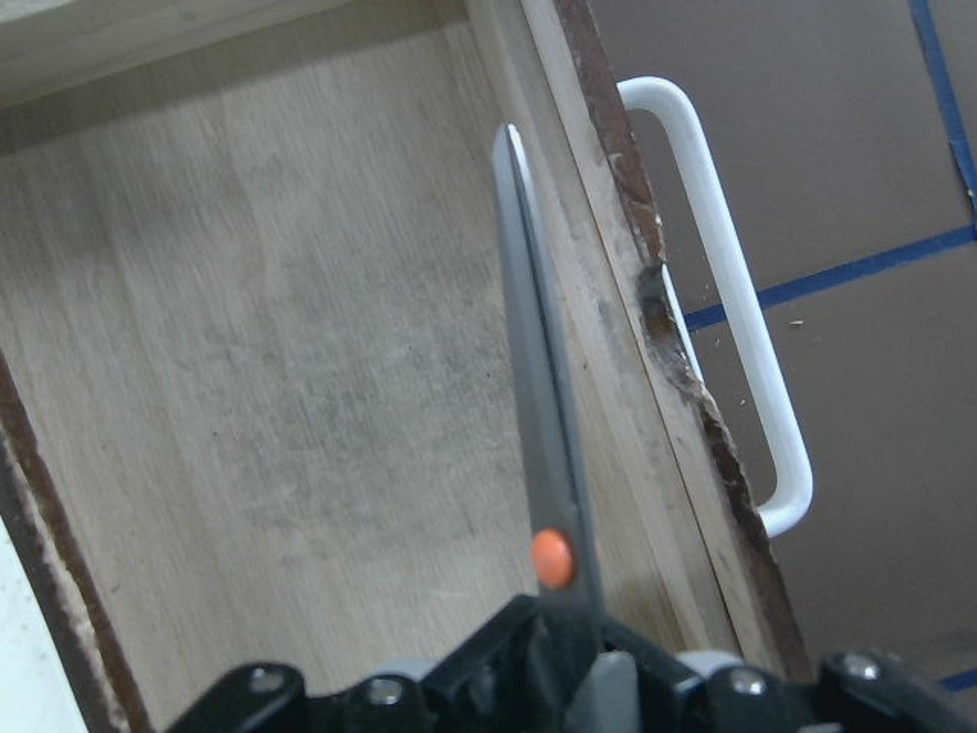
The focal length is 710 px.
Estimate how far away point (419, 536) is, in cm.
27.1
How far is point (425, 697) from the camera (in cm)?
10.9
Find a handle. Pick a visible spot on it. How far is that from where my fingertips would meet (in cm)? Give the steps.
Where the fingertips would meet: at (544, 624), depth ≈ 16.0 cm
Handle: at (652, 95), depth ≈ 24.1 cm
Ahead = object depth - fingertip depth = 24.1 - 16.0 = 8.1 cm
Right of the fingertips ≈ 4.3 cm
Down from the fingertips ≈ -15.1 cm
Distance = √(ahead² + right² + down²) = √(8.1² + 4.3² + (-15.1)²) = 17.7 cm
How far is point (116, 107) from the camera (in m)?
0.26
